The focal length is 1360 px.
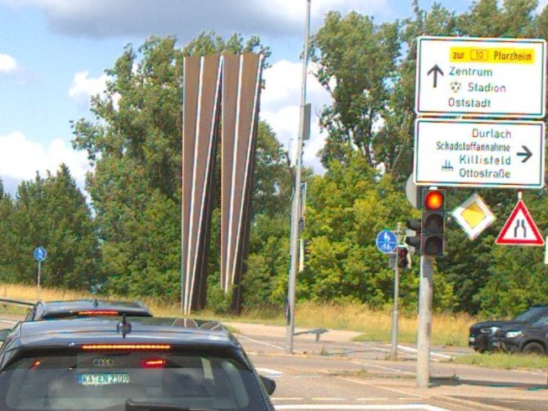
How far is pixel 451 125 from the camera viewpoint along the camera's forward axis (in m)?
24.1

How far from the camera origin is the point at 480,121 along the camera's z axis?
24.1 m

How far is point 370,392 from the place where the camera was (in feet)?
70.8

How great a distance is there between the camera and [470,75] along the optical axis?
24221mm

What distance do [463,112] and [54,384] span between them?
1912cm

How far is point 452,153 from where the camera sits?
79.1 ft

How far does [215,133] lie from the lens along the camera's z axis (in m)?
65.4

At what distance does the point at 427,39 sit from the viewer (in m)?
24.3

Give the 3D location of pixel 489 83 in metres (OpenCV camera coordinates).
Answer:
(3.70, -1.99, 24.22)

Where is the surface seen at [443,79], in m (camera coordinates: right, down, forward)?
(2.93, -2.07, 24.24)

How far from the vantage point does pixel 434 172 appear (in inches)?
947

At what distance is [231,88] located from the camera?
2556 inches

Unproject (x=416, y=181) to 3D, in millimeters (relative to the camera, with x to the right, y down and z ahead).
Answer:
(2417, -371, 23698)
